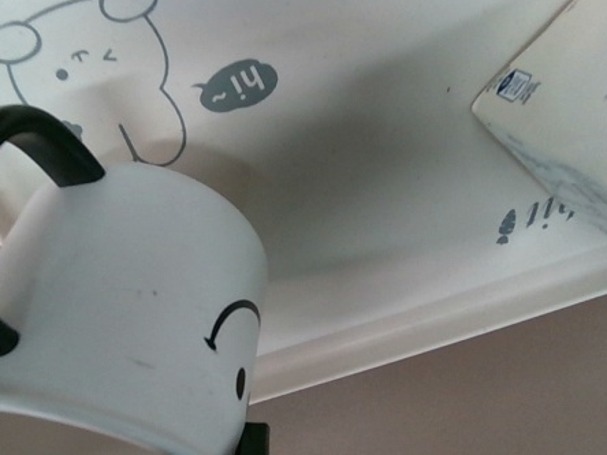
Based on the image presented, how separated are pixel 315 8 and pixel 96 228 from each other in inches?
4.13

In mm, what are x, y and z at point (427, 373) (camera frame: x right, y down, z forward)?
(64, 76, 275)

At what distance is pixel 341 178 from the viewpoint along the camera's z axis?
0.211 metres

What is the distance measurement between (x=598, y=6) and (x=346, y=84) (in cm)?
8.1

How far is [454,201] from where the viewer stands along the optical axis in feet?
0.739

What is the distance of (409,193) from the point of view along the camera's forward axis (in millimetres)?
220

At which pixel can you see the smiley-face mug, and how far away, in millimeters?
(99, 329), 111 millimeters

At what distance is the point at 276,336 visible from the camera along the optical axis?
0.244m

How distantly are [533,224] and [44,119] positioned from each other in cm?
20.0

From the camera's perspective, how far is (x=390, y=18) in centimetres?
18.6

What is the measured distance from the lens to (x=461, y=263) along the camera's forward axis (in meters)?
0.241

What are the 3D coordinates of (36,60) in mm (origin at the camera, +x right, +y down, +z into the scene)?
(-89, -55, 172)

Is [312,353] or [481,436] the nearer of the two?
[312,353]

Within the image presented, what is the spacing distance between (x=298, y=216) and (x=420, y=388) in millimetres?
127

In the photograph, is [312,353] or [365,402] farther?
[365,402]

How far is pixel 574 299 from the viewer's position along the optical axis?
25.1 cm

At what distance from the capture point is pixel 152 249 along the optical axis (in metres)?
0.130

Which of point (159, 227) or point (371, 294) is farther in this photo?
point (371, 294)
